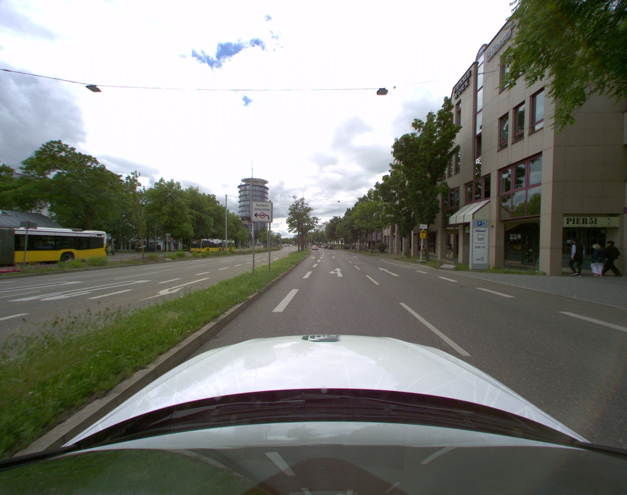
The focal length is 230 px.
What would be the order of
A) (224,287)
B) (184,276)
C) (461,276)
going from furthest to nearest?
(184,276) > (461,276) > (224,287)

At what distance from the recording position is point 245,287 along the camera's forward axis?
7.27 m

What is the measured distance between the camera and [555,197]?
1152 cm

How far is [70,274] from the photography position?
47.6ft

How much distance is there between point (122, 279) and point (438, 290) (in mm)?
14247

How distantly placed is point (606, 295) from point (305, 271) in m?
12.0

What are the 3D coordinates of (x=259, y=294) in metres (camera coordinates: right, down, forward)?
(-1.85, 1.52, 7.46)

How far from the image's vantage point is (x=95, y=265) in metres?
17.7

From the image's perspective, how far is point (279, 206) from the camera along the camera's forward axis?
38.4 ft

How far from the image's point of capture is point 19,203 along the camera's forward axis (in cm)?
2486

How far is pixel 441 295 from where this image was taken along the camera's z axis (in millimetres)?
7066

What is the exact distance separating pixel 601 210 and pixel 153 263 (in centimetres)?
3182

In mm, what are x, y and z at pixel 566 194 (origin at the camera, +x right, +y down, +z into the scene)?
(12188, -2475, 11493)

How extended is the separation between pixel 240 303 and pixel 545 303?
7.75m

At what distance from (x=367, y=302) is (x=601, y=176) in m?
14.2

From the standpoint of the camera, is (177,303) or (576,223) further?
(576,223)

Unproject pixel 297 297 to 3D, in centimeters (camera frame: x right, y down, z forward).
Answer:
(-61, 154, 717)

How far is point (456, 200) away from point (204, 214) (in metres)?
56.6

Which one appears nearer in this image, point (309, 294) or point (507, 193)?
point (309, 294)

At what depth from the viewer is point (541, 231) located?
1200 centimetres

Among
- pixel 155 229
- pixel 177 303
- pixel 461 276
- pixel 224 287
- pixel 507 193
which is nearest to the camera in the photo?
pixel 177 303

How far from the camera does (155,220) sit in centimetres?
4700

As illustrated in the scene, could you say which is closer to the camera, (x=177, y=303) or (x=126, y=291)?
(x=177, y=303)
